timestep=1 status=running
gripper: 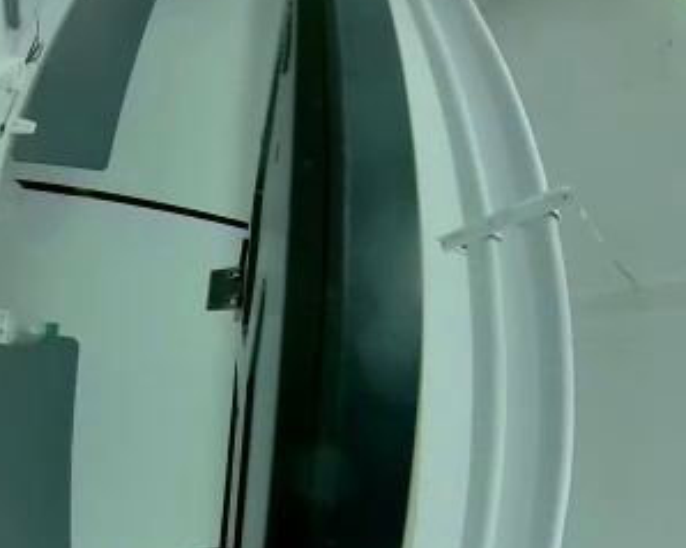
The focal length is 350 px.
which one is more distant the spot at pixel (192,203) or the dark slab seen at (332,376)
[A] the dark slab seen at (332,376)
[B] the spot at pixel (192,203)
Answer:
B
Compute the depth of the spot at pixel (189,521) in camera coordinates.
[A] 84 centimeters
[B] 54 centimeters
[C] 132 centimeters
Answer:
A
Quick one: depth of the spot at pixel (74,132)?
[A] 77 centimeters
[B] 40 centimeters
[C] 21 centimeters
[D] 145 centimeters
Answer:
A
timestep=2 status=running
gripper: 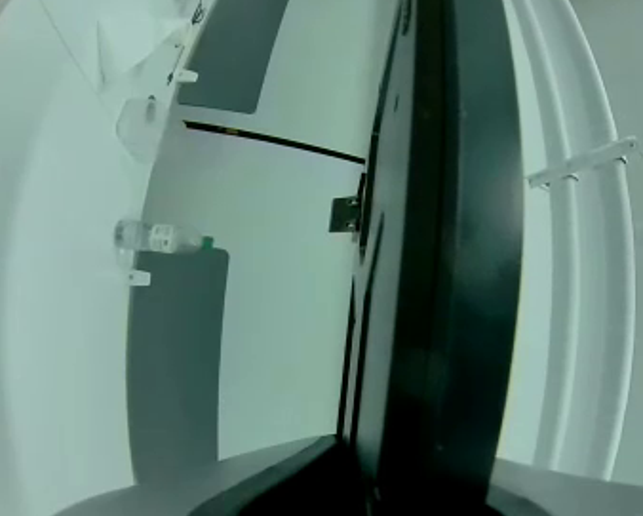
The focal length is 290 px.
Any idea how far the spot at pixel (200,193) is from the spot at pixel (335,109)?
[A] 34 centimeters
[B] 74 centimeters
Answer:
B
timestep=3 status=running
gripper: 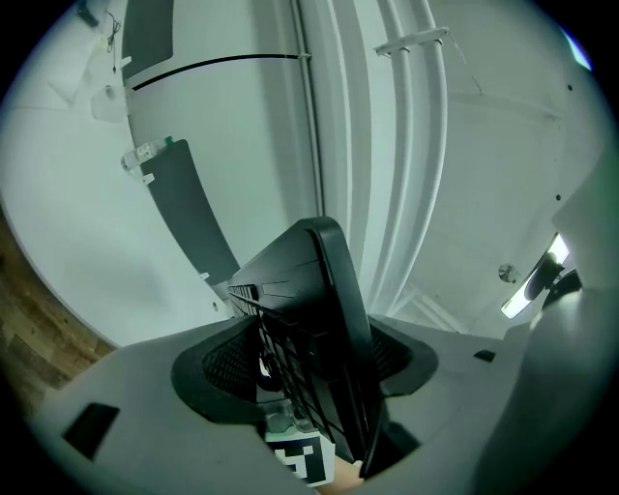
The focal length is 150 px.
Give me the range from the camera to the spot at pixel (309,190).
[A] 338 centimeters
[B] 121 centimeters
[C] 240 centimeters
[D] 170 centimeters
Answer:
B
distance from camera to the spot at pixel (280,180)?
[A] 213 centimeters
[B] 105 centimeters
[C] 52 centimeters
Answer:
B
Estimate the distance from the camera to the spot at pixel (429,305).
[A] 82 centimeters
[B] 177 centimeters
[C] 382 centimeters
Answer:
B
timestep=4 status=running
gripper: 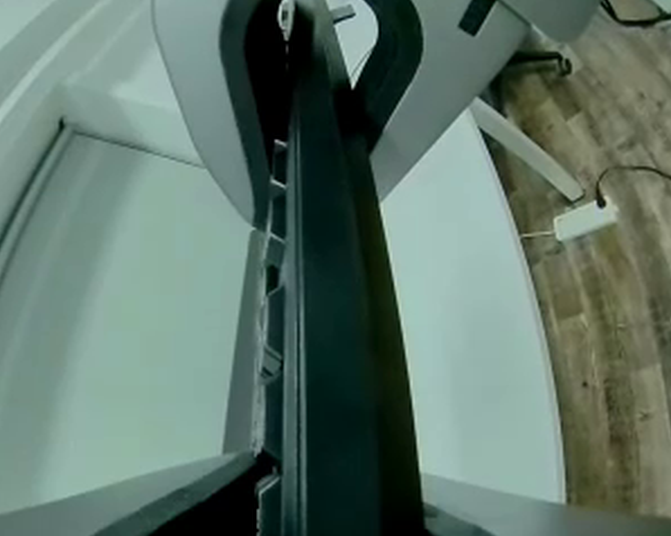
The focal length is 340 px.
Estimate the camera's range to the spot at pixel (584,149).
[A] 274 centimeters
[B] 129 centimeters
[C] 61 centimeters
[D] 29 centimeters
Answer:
B
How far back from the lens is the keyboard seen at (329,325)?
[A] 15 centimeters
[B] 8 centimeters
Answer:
B
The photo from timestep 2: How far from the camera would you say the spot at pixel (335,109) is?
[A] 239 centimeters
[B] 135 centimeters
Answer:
B
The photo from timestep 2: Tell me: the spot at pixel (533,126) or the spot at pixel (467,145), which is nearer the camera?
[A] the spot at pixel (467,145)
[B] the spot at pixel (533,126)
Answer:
A
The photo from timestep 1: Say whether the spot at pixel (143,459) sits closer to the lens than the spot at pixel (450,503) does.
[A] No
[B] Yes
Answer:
B
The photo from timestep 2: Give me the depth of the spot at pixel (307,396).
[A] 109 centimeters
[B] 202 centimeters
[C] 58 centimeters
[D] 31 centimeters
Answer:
A
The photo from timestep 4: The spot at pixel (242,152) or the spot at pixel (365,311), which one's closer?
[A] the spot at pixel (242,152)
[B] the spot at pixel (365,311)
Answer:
B
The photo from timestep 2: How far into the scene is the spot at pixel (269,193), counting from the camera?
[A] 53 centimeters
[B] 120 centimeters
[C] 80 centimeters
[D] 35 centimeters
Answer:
B
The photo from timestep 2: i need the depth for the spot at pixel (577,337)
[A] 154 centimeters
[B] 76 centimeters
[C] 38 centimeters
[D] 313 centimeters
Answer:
B
